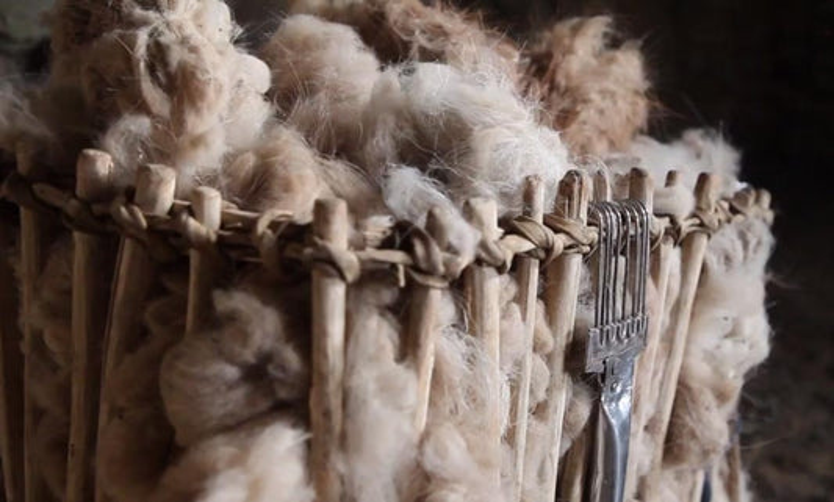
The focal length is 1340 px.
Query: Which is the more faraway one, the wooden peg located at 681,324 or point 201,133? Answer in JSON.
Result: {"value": "wooden peg located at 681,324"}
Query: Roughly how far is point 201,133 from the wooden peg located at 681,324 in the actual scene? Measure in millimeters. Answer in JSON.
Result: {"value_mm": 459}
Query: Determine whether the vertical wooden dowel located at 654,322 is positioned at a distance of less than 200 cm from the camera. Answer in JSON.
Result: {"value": true}
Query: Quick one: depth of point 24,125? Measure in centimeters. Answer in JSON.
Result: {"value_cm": 103.6}
